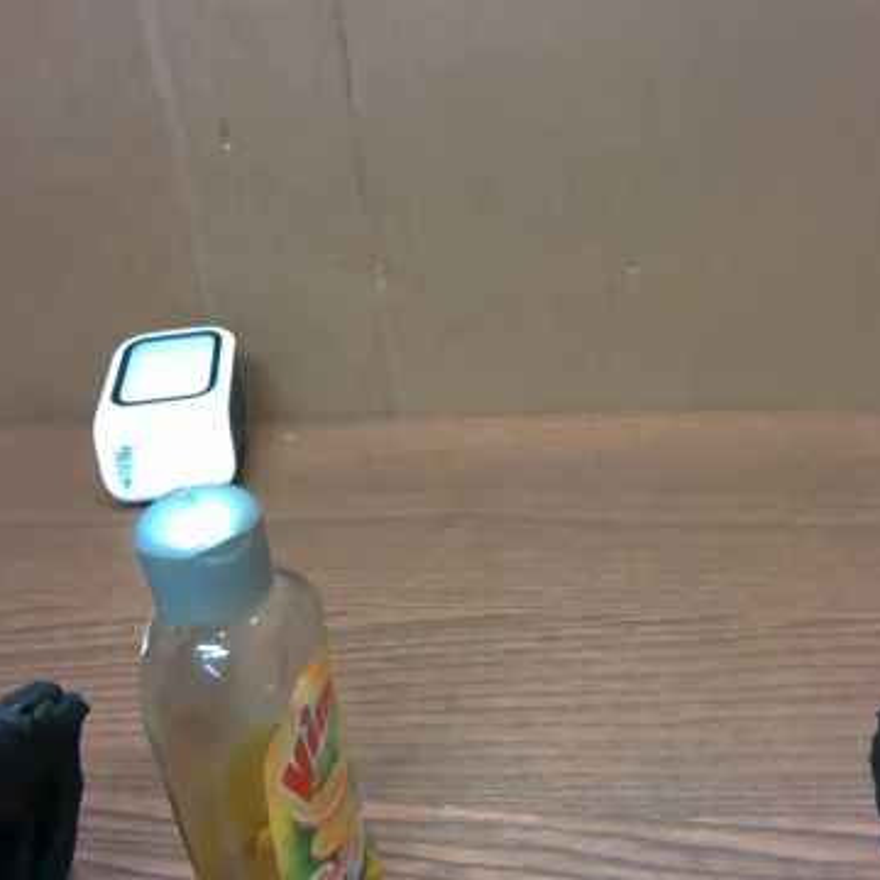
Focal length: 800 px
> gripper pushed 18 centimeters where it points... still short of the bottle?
no
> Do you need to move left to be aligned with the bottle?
yes
